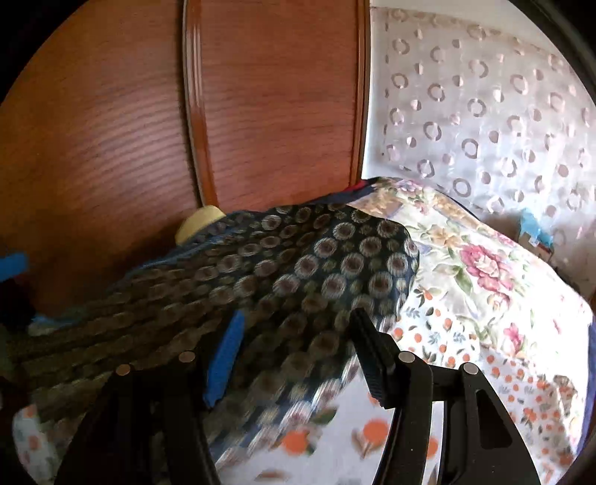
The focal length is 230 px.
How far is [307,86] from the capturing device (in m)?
0.864

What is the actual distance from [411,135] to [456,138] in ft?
1.191

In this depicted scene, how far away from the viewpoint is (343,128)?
115.3cm

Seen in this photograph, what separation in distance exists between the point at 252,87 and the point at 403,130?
1.318 metres

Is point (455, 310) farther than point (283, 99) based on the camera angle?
No

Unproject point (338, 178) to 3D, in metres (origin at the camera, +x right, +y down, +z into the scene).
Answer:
(0.259, -0.486, 1.343)

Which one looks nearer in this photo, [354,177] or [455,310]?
[455,310]

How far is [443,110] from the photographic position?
3.890 feet

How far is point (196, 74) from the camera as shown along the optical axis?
542mm

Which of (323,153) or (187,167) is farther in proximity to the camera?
(323,153)

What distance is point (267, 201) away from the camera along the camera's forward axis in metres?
1.058

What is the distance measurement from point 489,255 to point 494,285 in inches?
7.57

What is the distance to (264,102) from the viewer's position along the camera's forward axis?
784 millimetres

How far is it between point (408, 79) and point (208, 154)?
1571 millimetres

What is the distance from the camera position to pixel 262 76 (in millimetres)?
709

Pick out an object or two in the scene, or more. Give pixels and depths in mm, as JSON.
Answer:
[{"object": "floral quilt", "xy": [484, 269], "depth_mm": 677}]

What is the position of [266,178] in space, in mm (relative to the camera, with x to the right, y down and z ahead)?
(-124, -353, 994)

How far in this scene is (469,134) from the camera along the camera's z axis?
45.23 inches
